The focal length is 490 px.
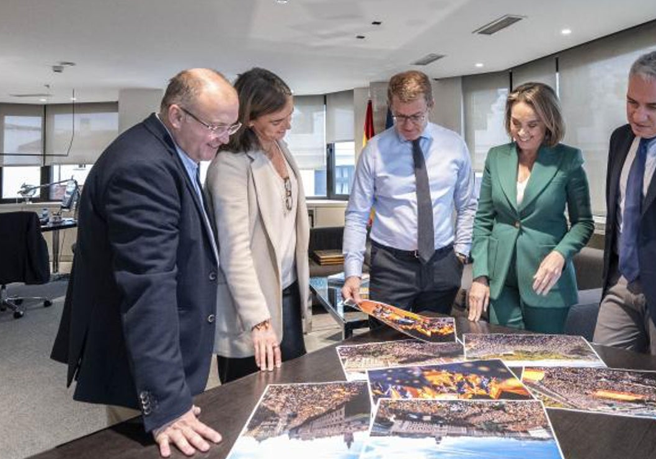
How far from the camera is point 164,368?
0.84m

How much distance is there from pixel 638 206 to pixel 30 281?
15.9 ft

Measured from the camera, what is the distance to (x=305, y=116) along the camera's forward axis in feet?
26.8

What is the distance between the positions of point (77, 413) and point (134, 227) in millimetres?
2284

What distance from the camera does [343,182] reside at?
315 inches

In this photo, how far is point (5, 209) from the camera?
796 cm

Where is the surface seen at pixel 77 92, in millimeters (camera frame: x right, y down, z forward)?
(-3788, -2078, 7435)

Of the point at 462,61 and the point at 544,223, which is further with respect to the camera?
the point at 462,61

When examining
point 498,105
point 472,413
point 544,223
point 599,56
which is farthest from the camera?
point 498,105

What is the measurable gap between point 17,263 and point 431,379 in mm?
4672

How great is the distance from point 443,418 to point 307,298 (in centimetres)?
72

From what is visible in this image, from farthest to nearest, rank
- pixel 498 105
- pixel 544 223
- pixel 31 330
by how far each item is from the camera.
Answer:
pixel 498 105 > pixel 31 330 > pixel 544 223

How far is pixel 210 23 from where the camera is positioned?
14.5 ft

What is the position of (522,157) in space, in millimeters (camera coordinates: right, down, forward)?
(663, -244, 1704)

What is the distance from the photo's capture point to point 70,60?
18.5 ft

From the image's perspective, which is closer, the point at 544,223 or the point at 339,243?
the point at 544,223

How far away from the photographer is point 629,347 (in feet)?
4.80

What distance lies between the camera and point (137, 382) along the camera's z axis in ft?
2.73

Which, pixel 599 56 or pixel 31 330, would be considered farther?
pixel 599 56

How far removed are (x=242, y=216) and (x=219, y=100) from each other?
1.13 ft

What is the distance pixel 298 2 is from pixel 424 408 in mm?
3751

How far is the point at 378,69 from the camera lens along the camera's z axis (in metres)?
6.31

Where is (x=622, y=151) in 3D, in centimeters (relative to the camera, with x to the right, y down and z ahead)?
(89, -24, 152)
